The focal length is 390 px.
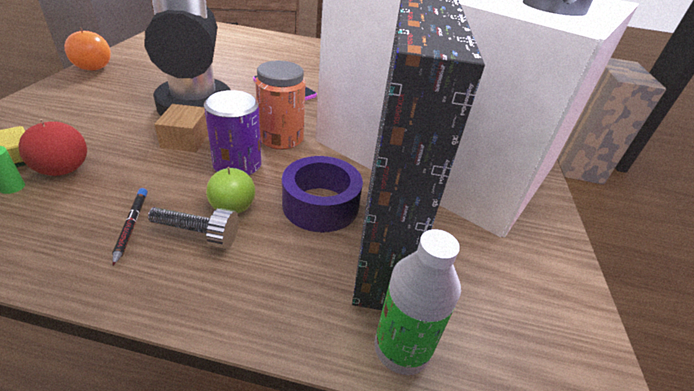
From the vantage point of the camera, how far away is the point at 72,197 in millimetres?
520

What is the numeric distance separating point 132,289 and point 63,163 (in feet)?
0.765

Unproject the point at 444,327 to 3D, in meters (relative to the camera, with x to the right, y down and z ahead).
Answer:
(0.084, 0.115, 0.340)

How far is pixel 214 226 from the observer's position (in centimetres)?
44.8

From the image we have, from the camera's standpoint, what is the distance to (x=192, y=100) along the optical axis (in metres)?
0.686

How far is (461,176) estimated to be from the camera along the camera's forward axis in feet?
1.760

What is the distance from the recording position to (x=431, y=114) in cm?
27.9

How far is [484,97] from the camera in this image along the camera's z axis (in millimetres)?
466

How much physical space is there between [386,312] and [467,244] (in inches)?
8.66

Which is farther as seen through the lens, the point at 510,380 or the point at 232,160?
the point at 232,160

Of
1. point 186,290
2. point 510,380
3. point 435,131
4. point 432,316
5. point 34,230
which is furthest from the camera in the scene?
point 34,230

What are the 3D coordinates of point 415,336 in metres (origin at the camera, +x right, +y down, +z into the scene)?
(0.059, 0.121, 0.336)

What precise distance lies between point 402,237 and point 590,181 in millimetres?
1808

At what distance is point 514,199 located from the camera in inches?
19.80

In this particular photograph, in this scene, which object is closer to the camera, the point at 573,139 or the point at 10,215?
the point at 10,215

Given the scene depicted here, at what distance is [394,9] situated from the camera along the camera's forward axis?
1.592 feet

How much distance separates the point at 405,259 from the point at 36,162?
50.3cm
